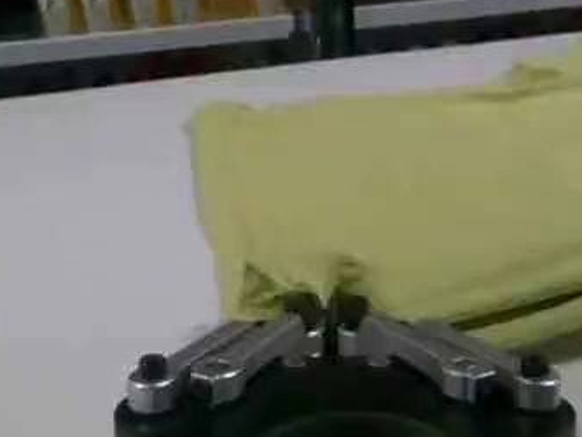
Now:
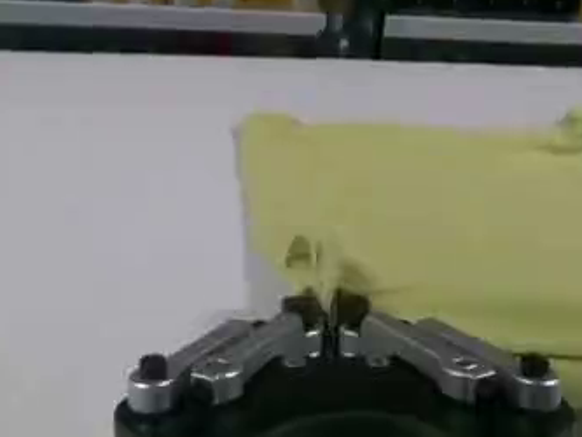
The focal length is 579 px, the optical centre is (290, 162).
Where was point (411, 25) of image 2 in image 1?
[381, 14]
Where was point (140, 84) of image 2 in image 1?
[96, 121]
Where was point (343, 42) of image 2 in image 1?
[316, 42]
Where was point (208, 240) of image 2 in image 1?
[176, 296]
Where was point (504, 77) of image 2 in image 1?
[485, 56]
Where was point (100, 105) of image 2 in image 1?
[52, 152]
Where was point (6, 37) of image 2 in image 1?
out of view
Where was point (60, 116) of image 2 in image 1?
[8, 170]
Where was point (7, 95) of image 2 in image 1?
out of view
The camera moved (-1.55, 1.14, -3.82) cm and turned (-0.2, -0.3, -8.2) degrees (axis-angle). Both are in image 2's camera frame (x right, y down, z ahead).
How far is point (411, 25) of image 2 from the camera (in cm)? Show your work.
Match in image 1: (381, 14)
Lens distortion: small
Corrected for the turn = (381, 14) rotated by (0.2, 0.3, 8.2) degrees = (405, 26)
Parallax in x = 405 − 411 = -6 px, too small to triangulate
Depth by eye ≈ 107.9 cm
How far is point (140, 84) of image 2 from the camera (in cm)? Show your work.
Match in image 1: (96, 121)
Lens distortion: small
Corrected for the turn = (96, 121) rotated by (0.2, 0.3, 8.2) degrees = (107, 92)
Parallax in x = 107 − 140 = -33 px
Pixels from centre = 107 − 290 = -183 px
Depth = (focal length × move right − pixels from centre × move ahead) / parallax = (579 × (-1.55) − (-183) × (-3.82)) / (-33) = (-897.45 − 699.06) / (-33) = -1596.51 / (-33) = 48.4 cm
